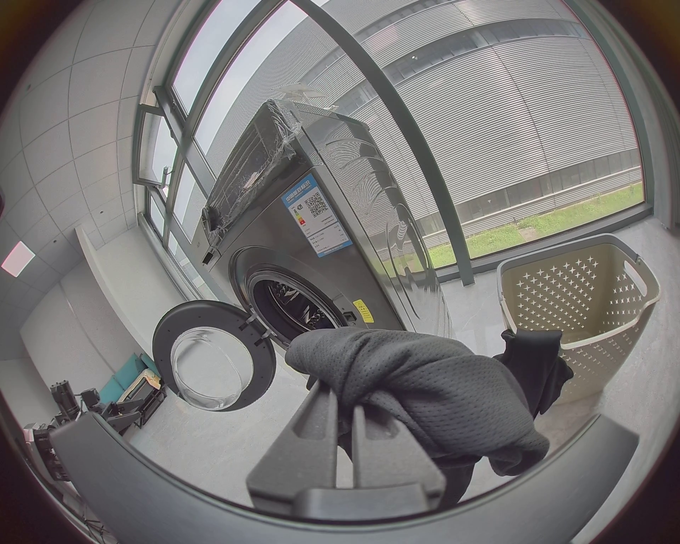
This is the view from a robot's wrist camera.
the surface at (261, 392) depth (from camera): 591 millimetres
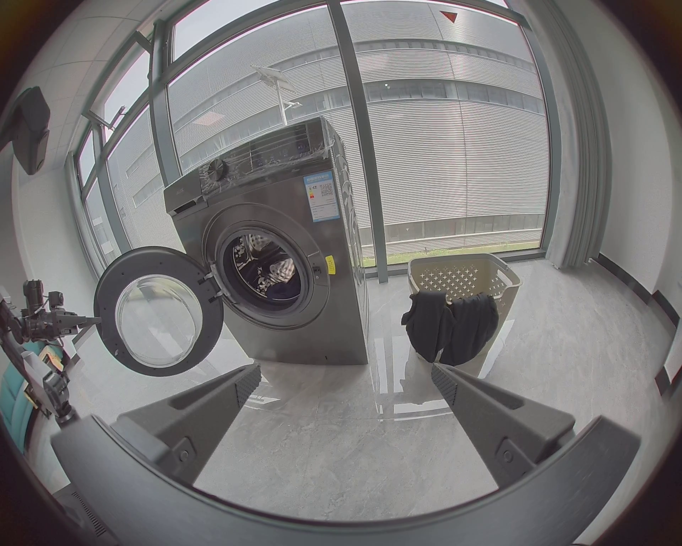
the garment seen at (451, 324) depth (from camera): 493 millimetres
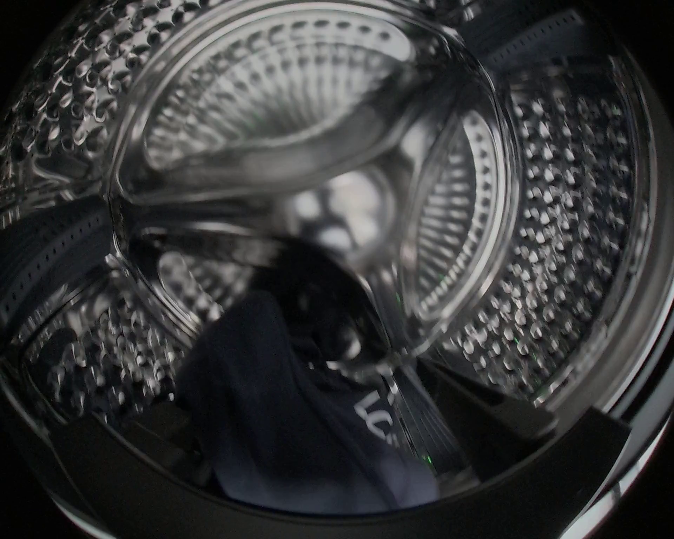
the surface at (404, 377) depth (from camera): 215 millimetres
